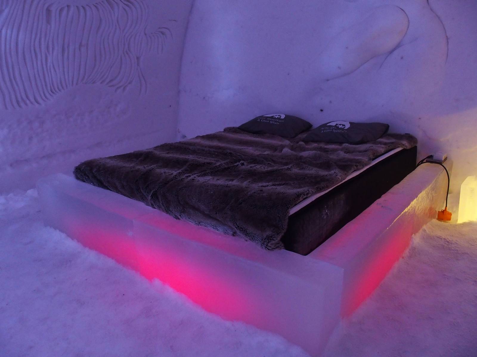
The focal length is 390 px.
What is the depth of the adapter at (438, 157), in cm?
345.2
